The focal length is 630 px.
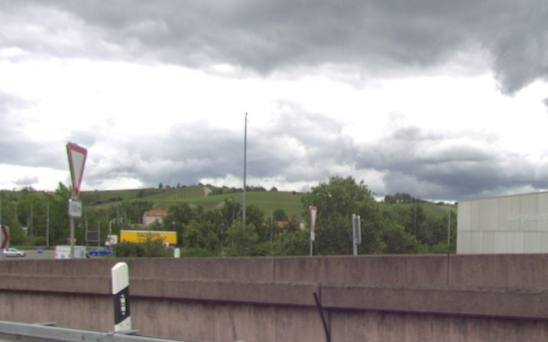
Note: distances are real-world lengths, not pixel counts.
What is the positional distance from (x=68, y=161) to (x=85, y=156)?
105 centimetres

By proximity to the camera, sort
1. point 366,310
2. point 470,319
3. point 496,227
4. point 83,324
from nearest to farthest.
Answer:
point 470,319
point 366,310
point 83,324
point 496,227

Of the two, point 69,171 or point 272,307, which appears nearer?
point 272,307

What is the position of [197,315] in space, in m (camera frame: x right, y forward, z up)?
(-0.77, 6.41, -1.44)

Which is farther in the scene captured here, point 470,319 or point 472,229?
point 472,229

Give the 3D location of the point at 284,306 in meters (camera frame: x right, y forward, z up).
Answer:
(0.10, 5.67, -1.21)

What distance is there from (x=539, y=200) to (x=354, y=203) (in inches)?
897

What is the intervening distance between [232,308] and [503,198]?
2701 inches

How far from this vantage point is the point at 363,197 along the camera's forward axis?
78407mm

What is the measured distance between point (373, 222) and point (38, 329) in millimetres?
70710

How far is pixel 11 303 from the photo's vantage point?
8.77 m

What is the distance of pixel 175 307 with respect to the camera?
6.64 m

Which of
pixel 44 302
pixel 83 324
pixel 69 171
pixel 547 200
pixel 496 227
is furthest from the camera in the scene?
pixel 496 227

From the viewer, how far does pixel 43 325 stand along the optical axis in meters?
8.26

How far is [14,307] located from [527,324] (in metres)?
6.97

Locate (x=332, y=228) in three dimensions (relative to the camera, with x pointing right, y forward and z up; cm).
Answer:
(724, 7613, -683)

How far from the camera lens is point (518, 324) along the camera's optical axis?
4194 mm

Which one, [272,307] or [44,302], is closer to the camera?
[272,307]

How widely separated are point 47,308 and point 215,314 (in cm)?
306

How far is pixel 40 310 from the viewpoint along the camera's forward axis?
27.3 feet

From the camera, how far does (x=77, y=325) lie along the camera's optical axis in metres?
7.77

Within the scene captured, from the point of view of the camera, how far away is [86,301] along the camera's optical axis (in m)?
7.71

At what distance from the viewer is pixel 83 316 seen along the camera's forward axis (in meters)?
7.72
